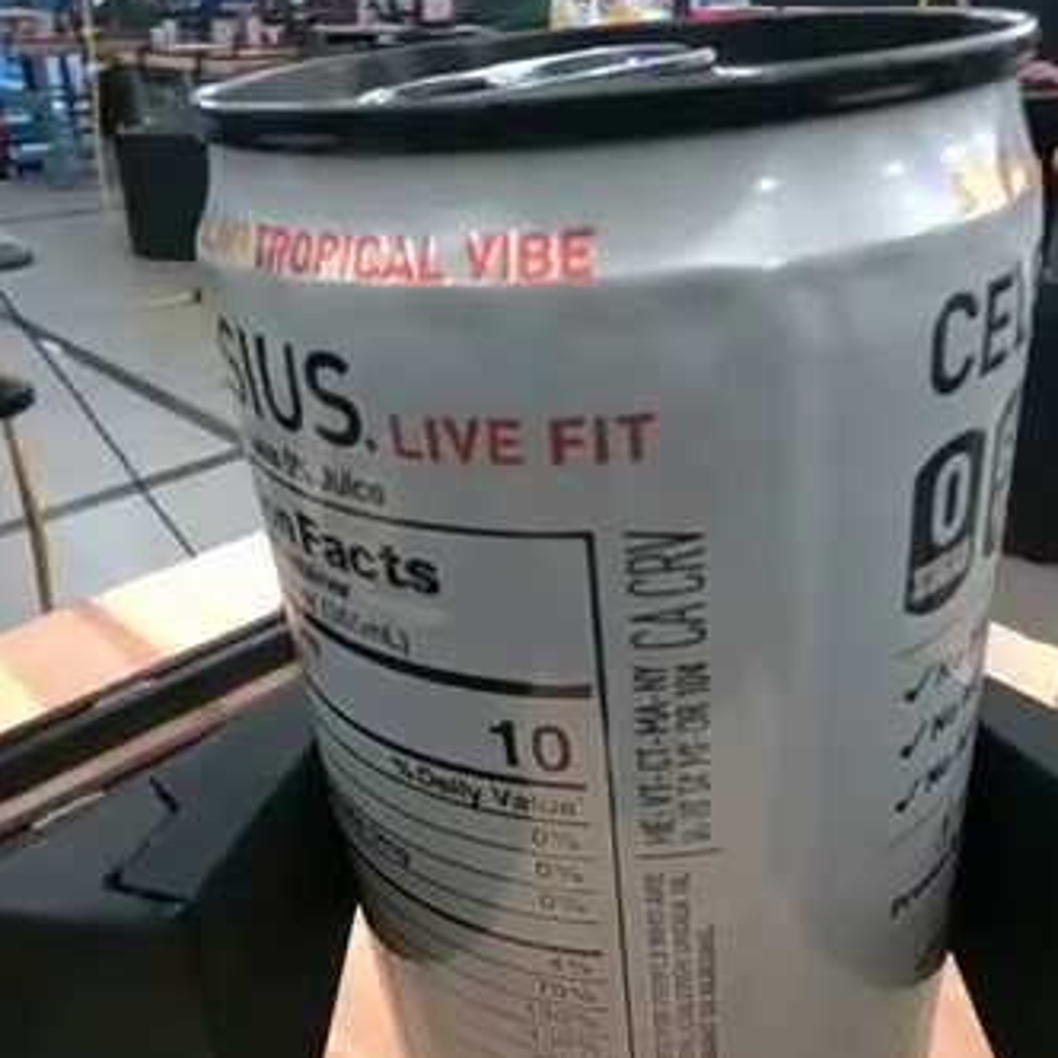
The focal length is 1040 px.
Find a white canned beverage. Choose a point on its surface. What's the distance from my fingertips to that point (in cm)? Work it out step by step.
Where the fingertips would meet: pixel (648, 686), depth ≈ 10.9 cm
White canned beverage: pixel (616, 259), depth ≈ 4.7 cm
Ahead = object depth − fingertip depth = 4.7 − 10.9 = -6.2 cm
Right of the fingertips ≈ -0.7 cm
Down from the fingertips ≈ -3.0 cm
Straight-line distance = √(ahead² + right² + down²) = √((-6.2)² + (-0.7)² + (-3.0)²) = 6.9 cm
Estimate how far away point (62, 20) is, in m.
5.197
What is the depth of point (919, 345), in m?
0.053
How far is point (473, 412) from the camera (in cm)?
5.2
